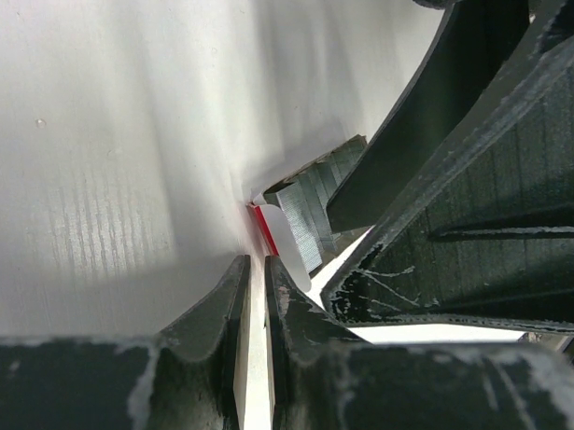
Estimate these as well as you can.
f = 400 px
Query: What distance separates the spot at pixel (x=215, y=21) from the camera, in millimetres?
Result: 147 mm
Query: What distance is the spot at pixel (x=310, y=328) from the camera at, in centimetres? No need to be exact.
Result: 8 cm
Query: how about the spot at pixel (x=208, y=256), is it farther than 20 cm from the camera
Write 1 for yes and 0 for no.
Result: 0
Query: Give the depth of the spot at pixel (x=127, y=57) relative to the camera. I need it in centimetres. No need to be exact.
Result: 12 cm
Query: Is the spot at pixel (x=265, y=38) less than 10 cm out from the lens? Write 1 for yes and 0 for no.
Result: 0
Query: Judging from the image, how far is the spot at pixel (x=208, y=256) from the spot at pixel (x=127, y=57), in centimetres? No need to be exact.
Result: 7 cm
